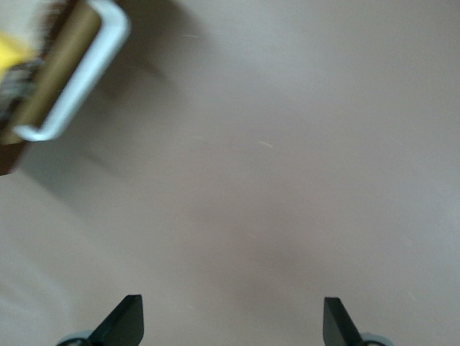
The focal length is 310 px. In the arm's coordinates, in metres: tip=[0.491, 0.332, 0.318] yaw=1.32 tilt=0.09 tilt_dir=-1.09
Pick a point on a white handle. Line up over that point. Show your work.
White handle: pixel (114, 31)
Spot straight below the gripper: (261, 193)
Error right in the image: about -0.136 m
Error up in the image: about 0.192 m
Image right, in the arm's axes = (cos(yaw), sin(yaw)) = (cos(1.32), sin(1.32)) = (0.248, 0.969)
Image up, in the arm's axes = (-sin(yaw), cos(yaw)) = (-0.969, 0.248)
Move = error right * image right + error up * image up = -0.136 * (0.248, 0.969) + 0.192 * (-0.969, 0.248) = (-0.220, -0.084) m
Target = tip + move = (0.491, 0.332) + (-0.220, -0.084) = (0.271, 0.248) m
Distance to move = sqrt((-0.220)^2 + (-0.084)^2) = 0.235 m
Already lined up (within 0.02 m)? 0.235 >= 0.02, so no
